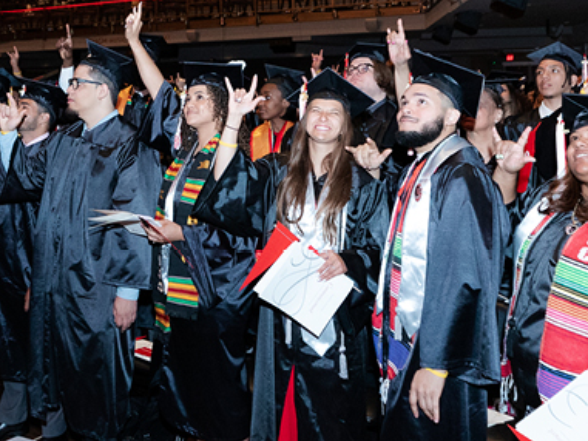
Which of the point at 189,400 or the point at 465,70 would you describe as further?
the point at 189,400

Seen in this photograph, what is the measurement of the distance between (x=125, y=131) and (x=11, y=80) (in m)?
1.43

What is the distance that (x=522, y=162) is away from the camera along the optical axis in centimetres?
268

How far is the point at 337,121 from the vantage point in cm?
258

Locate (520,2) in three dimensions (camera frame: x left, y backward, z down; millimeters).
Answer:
(-2984, -9349, -2876)

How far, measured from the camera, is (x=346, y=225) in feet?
8.43

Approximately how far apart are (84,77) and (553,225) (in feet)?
7.30

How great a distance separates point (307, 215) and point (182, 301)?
67 centimetres

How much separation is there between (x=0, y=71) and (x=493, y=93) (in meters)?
3.01

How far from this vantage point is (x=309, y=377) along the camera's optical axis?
2540mm

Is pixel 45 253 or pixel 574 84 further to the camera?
pixel 574 84

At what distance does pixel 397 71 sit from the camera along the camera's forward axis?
3.32m

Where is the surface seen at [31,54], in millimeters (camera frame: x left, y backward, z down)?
(7293, -18852, -4585)

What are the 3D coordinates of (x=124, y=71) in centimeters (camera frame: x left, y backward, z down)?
(87, -350, -76)

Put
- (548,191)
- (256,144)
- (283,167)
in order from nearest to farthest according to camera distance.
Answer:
(548,191)
(283,167)
(256,144)

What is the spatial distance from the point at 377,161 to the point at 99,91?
1.46 meters

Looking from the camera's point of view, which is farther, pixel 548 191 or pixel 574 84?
pixel 574 84

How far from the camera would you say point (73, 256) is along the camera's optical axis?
3.10 meters

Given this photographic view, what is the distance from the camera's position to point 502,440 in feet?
8.83

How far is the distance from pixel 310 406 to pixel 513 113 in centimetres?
336

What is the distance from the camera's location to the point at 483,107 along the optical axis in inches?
152

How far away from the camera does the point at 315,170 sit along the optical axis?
2.65 meters

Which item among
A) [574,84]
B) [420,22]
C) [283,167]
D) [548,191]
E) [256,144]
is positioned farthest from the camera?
[420,22]
